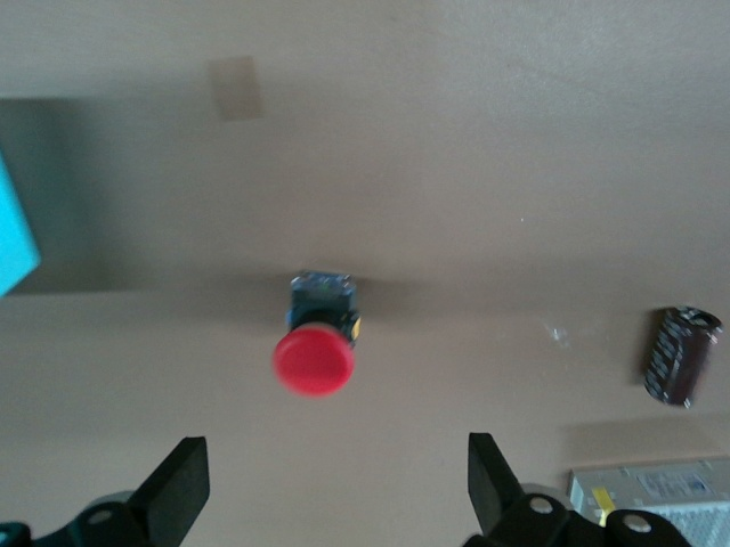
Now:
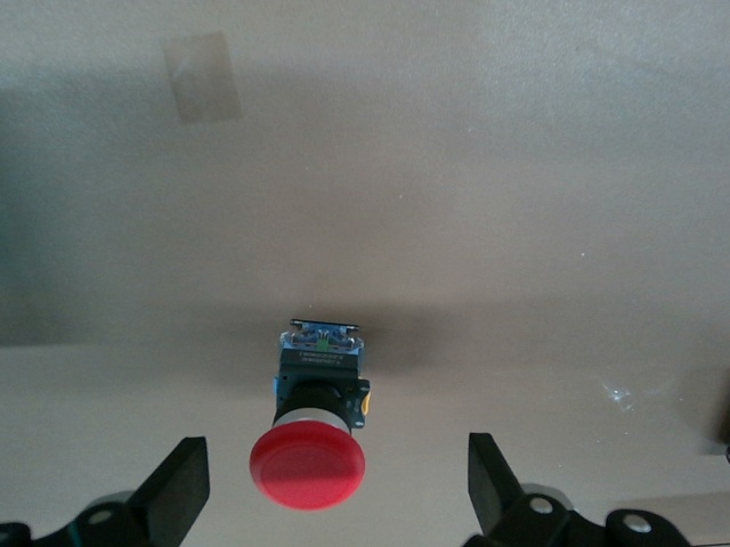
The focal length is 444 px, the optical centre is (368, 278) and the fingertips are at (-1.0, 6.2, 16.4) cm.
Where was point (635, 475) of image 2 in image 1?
[573, 403]
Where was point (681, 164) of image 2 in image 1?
[592, 150]
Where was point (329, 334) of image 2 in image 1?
[328, 281]
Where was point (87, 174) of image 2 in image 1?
[149, 159]
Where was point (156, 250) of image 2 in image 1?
[196, 216]
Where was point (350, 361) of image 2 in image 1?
[344, 299]
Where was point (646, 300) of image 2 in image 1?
[574, 256]
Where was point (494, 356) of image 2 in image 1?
[457, 301]
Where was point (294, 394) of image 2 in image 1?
[303, 318]
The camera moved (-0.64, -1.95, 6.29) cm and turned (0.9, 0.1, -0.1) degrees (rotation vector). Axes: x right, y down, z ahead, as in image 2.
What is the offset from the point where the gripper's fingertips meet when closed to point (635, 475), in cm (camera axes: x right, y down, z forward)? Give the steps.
In image 1: (573, 403)
Lens distortion: small
Corrected for the turn = (573, 403) rotated by (-0.9, -0.1, 0.1) degrees = (573, 411)
Parallax in y = 411 - 475 = -64 px
Pixels from centre = 411 - 278 = 133 px
Depth = (focal length * move down - pixels from centre * move ahead) / parallax = (444 * (-1.95) - 133 * 6.29) / (-64) = (-865.8 - 836.57) / (-64) = -1702.37 / (-64) = 26.6 cm
Right of the camera ~ 16.2 cm
Down from the camera ~ 12.0 cm
From the fingertips = (right, down, depth) - fingertips = (16.2, 12.0, 26.6) - (-1.0, 6.2, 16.4) = (17.2, 5.8, 10.2) cm
Would closing now pinch that exact spot? no
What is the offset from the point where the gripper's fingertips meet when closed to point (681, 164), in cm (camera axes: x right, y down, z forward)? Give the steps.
In image 1: (592, 150)
Lens distortion: small
Corrected for the turn = (592, 150) rotated by (-0.9, -0.1, 0.1) degrees = (590, 158)
Parallax in x = 590 - 681 = -91 px
Pixels from centre = 590 - 368 = 222 px
Depth = (focal length * move right - pixels from centre * move ahead) / parallax = (444 * (-0.64) - 222 * 6.29) / (-91) = (-284.16 - 1396.38) / (-91) = -1680.54 / (-91) = 18.5 cm
Right of the camera ~ 13.2 cm
Down from the camera ~ -4.8 cm
From the fingertips = (right, down, depth) - fingertips = (13.2, -4.8, 18.5) - (-1.0, 6.2, 16.4) = (14.2, -11.0, 2.1) cm
Would closing now pinch that exact spot? no
